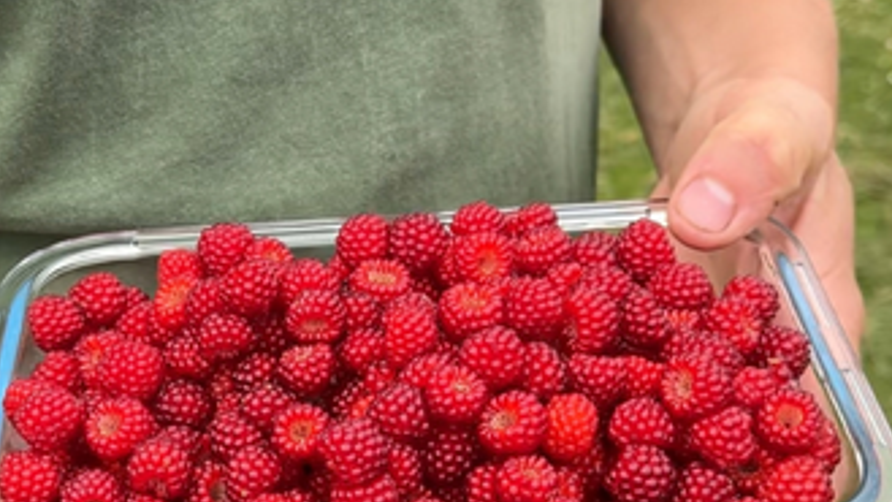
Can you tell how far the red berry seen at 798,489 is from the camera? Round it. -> It's about 0.46 meters away.
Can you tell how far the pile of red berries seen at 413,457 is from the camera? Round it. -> It's about 0.46 meters away.
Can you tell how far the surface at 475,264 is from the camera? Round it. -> It's about 0.51 meters away.
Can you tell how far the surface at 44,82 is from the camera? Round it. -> It's about 0.51 meters away.
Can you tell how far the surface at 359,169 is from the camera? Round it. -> It's about 0.55 meters away.
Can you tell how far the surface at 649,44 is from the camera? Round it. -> It's about 0.65 meters away.
